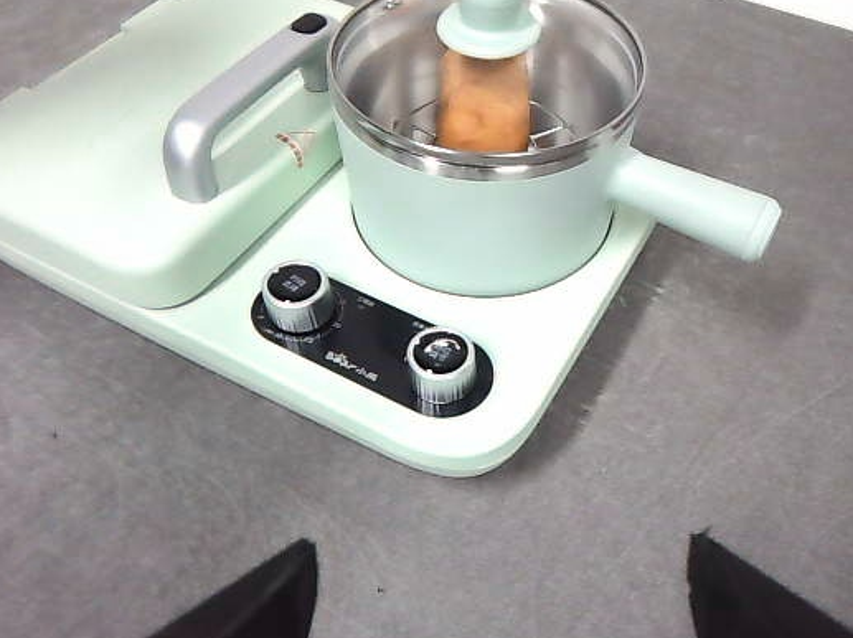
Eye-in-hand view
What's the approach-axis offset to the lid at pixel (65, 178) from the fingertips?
29.8 centimeters
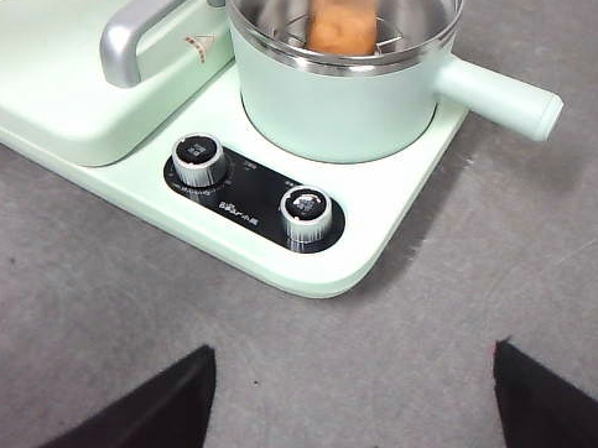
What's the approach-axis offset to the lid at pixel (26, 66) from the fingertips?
29.8 centimeters
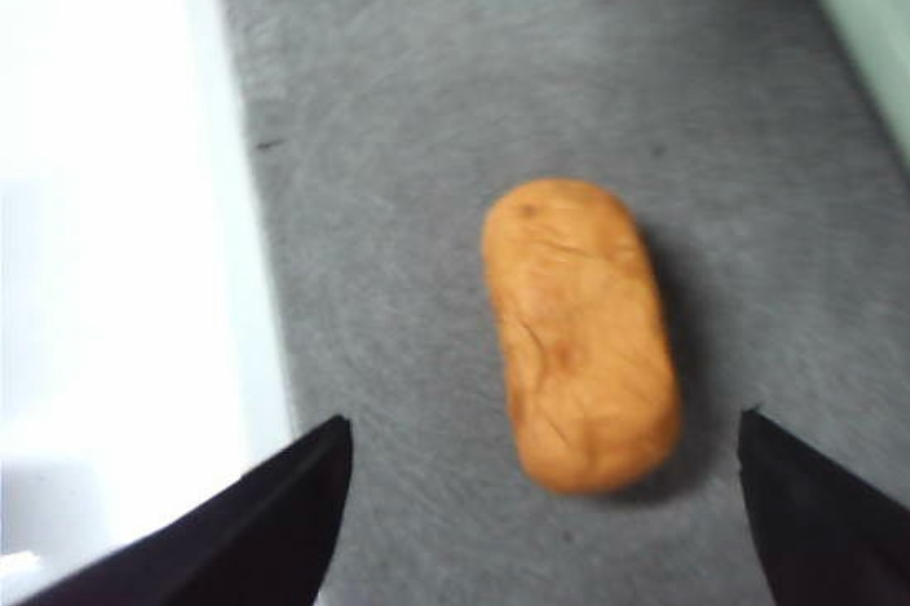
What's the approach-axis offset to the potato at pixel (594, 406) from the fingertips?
5.7 centimeters
